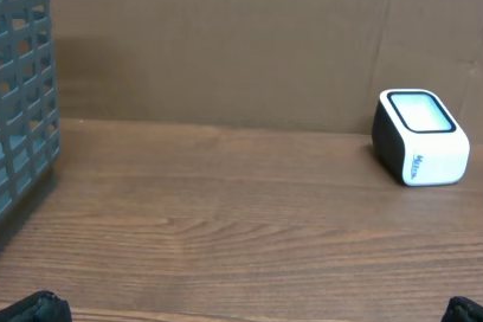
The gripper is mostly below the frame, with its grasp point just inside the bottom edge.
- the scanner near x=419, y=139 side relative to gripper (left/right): right
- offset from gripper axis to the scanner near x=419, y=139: right 205 mm, down 90 mm
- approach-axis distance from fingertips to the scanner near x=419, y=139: 370 mm
